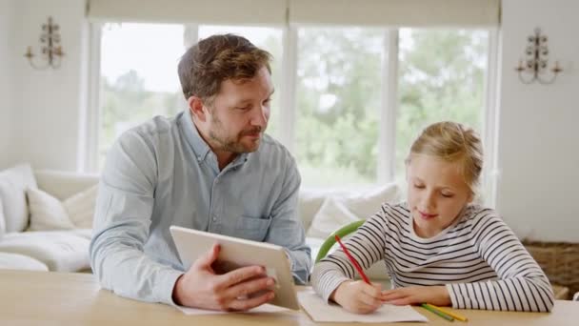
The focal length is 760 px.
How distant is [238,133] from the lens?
6.24ft

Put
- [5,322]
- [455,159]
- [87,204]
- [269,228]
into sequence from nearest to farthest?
[5,322] < [455,159] < [269,228] < [87,204]

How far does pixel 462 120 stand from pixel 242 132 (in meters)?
3.82

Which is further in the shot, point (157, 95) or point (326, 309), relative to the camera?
point (157, 95)

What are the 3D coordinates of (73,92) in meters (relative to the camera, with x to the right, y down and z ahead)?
(-1.56, -0.51, 5.52)

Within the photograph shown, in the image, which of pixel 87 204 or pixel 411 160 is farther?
pixel 87 204

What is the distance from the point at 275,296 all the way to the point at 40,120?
4.51 metres

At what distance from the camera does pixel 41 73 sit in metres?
5.54

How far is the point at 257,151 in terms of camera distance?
204cm

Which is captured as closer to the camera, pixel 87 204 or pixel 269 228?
pixel 269 228

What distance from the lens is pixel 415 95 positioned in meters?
5.49

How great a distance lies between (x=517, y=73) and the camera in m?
5.22

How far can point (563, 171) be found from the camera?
522cm

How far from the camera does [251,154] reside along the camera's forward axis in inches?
80.1

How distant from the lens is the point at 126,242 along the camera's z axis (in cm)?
170

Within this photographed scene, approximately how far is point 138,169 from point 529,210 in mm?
4018

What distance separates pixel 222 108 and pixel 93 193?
3401 millimetres

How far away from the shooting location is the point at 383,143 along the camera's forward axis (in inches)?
216

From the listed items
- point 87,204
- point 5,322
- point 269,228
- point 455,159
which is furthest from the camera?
point 87,204

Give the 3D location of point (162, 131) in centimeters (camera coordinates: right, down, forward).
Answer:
(-33, -8, 196)

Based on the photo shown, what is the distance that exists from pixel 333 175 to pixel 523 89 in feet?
4.78

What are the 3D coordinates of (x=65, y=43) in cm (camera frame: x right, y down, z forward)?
(-162, -86, 550)

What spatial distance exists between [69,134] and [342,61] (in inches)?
81.1
